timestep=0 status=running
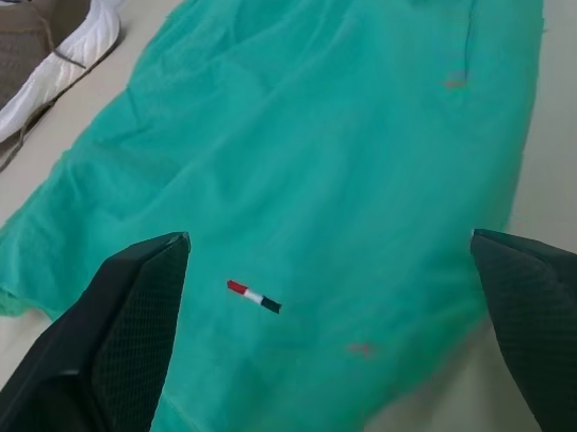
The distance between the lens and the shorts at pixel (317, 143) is 17.2 centimeters.
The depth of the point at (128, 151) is 26.0 centimeters.
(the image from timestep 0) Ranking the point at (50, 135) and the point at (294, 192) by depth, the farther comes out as the point at (50, 135).
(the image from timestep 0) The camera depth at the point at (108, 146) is 26.4 centimeters.
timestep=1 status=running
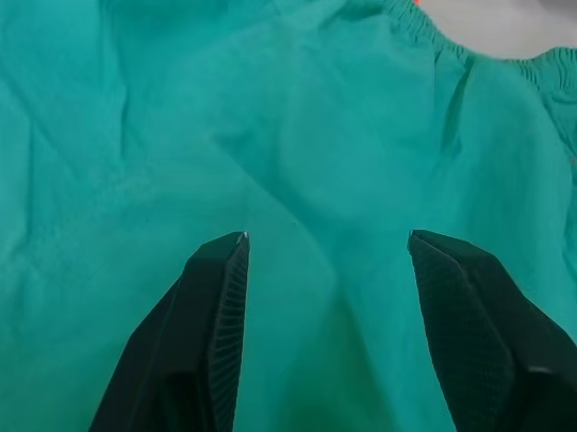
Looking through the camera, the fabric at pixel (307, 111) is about 15.7 centimeters away.
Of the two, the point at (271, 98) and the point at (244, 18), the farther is the point at (244, 18).
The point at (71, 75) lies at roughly 14.4 centimeters from the camera.
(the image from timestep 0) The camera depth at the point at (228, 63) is 26.1 centimeters.
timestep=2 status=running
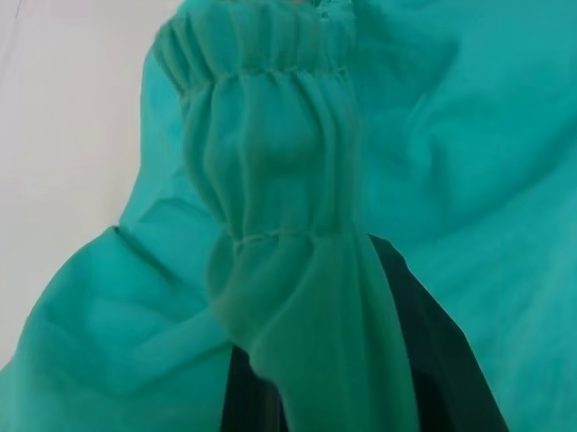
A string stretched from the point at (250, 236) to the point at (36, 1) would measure 34.0 centimeters.
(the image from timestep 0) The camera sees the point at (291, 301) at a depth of 13.8 centimeters.
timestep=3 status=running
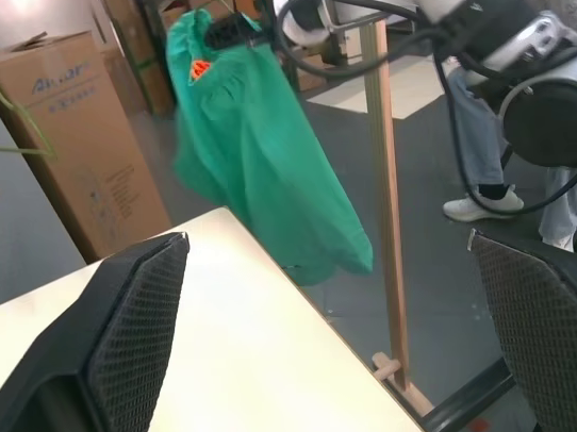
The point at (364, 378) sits 30.9 centimeters from the camera.
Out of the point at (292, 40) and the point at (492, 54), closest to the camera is the point at (492, 54).
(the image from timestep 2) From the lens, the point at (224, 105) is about 6.3 centimeters away.
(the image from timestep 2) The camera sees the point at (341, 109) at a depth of 6.6 centimeters.
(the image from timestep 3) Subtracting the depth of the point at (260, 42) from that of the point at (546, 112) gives -10.2 centimeters.
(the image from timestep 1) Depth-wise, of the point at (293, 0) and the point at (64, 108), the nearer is the point at (64, 108).
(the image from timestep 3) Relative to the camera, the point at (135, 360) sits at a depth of 7.2 centimeters.
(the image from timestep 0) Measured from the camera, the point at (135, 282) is 7.2 centimeters away.
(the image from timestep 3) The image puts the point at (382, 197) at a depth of 79.5 centimeters.
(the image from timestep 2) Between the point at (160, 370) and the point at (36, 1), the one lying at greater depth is the point at (36, 1).
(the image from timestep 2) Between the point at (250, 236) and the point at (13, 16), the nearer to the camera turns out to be the point at (250, 236).
